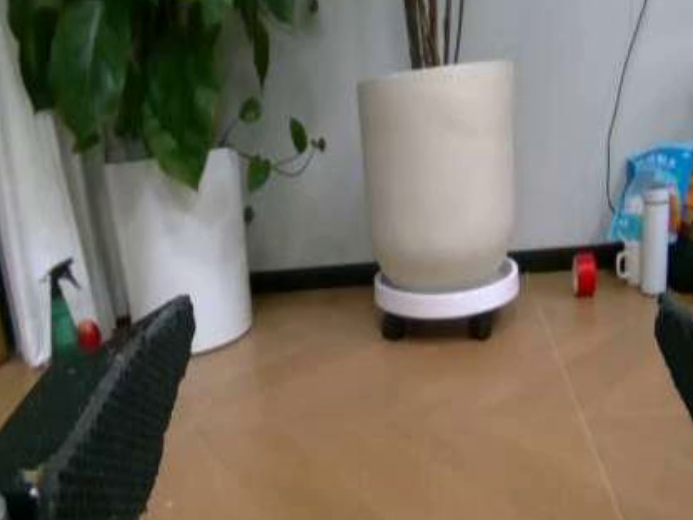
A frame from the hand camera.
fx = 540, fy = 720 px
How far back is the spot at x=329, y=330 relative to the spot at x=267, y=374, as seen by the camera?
0.21 m
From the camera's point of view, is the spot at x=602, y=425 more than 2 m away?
no
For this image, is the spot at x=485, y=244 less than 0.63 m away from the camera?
no
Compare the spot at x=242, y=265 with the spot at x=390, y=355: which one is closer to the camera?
the spot at x=390, y=355
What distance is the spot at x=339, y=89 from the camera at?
1.83 m
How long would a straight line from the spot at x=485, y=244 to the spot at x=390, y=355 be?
0.31 m
